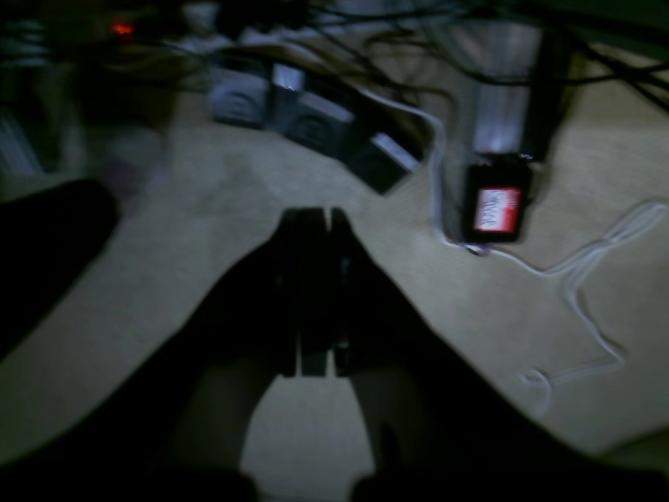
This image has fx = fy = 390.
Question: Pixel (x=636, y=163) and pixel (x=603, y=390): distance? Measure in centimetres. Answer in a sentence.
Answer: The segment joining pixel (x=636, y=163) and pixel (x=603, y=390) has a length of 28 cm.

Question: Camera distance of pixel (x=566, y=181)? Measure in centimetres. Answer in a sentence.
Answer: The range from the camera to pixel (x=566, y=181) is 39 cm.

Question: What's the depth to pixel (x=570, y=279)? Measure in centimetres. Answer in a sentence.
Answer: As far as I can tell, pixel (x=570, y=279) is 43 cm from the camera.

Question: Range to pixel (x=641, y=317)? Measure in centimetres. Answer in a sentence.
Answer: From the lens, pixel (x=641, y=317) is about 44 cm away.

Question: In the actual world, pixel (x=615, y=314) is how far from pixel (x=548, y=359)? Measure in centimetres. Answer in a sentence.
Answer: The distance of pixel (x=615, y=314) from pixel (x=548, y=359) is about 9 cm.

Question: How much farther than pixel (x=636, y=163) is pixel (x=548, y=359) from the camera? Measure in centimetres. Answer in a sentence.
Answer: The front-to-back separation from pixel (x=636, y=163) back to pixel (x=548, y=359) is 11 cm.

